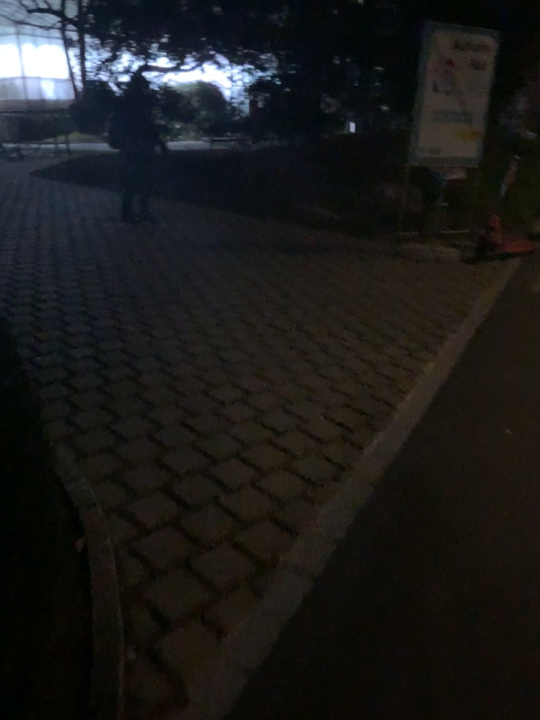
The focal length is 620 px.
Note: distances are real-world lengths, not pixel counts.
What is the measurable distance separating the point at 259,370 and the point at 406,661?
2094 millimetres

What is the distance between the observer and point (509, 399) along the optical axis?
3.37 m

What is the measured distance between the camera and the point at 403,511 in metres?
2.40

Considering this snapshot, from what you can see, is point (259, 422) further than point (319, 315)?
No

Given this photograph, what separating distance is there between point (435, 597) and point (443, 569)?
0.48 ft

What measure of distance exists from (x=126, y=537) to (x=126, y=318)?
2426mm

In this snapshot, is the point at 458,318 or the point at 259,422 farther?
the point at 458,318

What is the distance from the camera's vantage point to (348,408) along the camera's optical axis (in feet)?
10.6

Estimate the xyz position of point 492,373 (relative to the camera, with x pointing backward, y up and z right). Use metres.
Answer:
(-3.73, -0.08, 1.35)

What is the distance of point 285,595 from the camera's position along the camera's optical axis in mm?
1968

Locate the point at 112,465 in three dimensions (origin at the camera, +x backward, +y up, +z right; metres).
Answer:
(-2.59, -0.44, -0.66)

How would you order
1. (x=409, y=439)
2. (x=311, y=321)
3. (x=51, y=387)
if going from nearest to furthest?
(x=409, y=439)
(x=51, y=387)
(x=311, y=321)

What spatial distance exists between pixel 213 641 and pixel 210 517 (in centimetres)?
58

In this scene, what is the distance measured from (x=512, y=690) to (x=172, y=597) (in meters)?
1.00

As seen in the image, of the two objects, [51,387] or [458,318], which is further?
[458,318]

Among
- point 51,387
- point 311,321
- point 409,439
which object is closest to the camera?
point 409,439

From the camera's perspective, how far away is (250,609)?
6.26ft

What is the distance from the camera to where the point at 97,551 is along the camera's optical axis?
1.99 meters

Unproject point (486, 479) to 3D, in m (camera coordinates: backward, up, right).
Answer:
(-2.61, -0.51, 0.92)

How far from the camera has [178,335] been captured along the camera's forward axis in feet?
13.4

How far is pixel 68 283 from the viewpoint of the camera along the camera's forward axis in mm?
4967

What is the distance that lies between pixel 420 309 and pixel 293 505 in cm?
289

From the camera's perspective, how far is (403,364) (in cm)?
381
